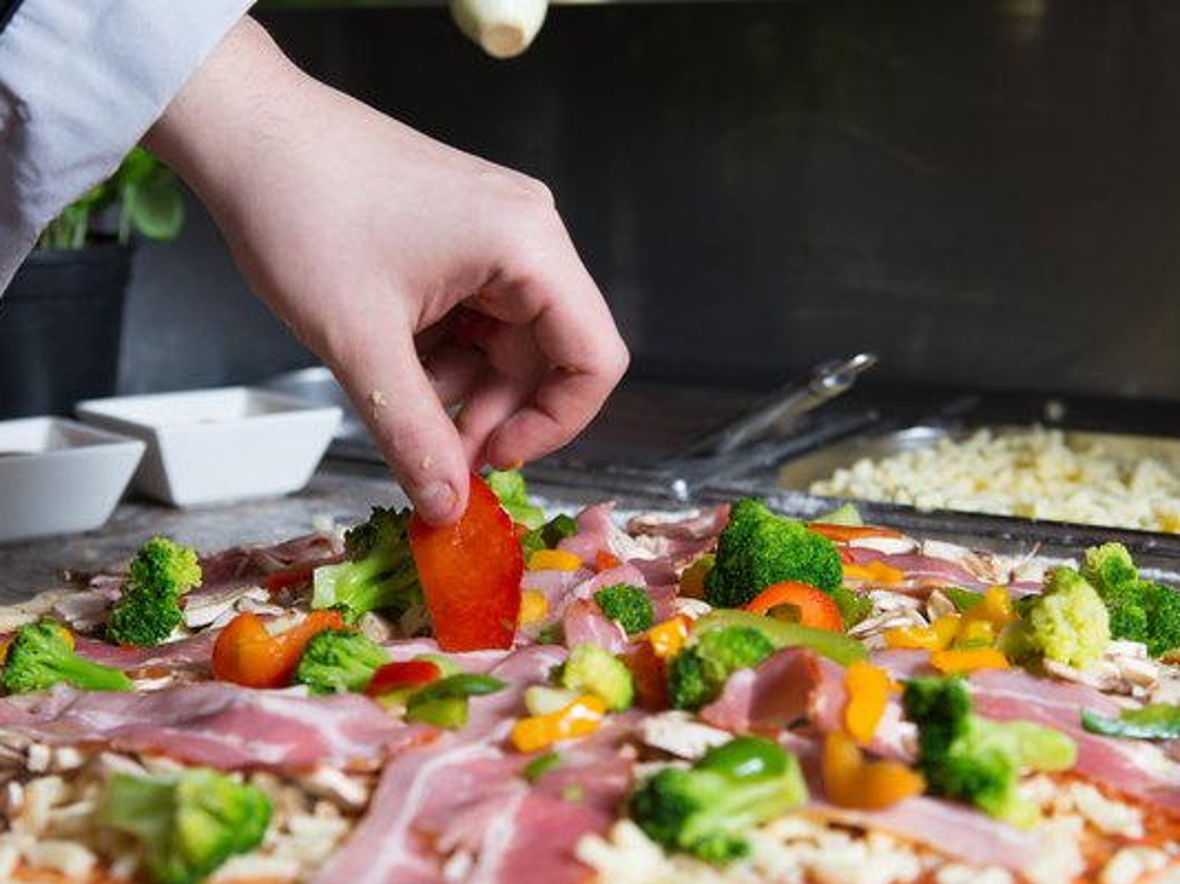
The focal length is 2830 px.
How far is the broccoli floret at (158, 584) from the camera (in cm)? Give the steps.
Edges: (170, 538), (123, 645)
True size ≈ 2.8 cm
Size in the image = √((170 − 123)² + (645 − 538)²) = 117 px
Distance from the camera = focal length × true size ÷ size in the image = 2830 × 2.8 ÷ 117 = 67.7 cm
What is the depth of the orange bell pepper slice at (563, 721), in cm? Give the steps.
Edges: (509, 744), (605, 706)
True size ≈ 2.2 cm
Size in the image = √((605 − 509)² + (744 − 706)²) = 103 px
Distance from the camera = focal length × true size ÷ size in the image = 2830 × 2.2 ÷ 103 = 60.4 cm
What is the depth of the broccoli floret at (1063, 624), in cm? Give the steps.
Edges: (1067, 566), (1067, 667)
True size ≈ 2.2 cm
Size in the image = 667 − 566 = 101 px
Distance from the camera = focal length × true size ÷ size in the image = 2830 × 2.2 ÷ 101 = 61.6 cm
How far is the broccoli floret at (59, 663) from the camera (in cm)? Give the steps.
Edges: (0, 680), (130, 677)
True size ≈ 2.9 cm
Size in the image = √((130 − 0)² + (680 − 677)²) = 130 px
Distance from the camera = focal length × true size ÷ size in the image = 2830 × 2.9 ÷ 130 = 63.1 cm
